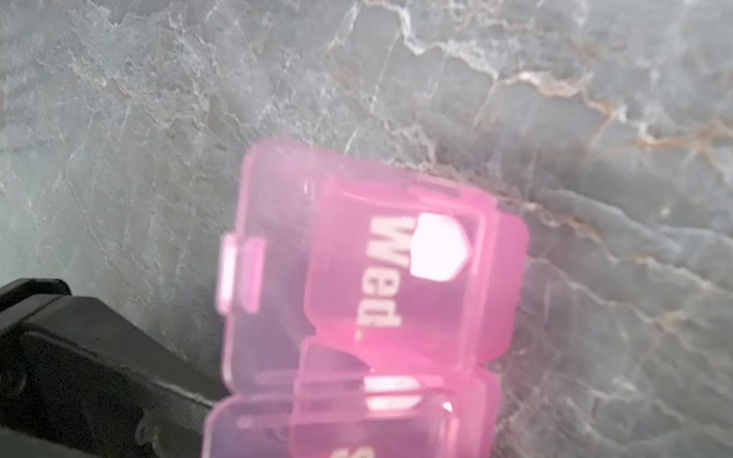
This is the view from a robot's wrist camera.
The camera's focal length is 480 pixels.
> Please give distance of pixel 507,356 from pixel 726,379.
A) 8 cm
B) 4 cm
B
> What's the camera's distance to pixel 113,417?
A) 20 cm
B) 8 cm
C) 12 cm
C
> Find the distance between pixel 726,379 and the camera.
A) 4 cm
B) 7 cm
B
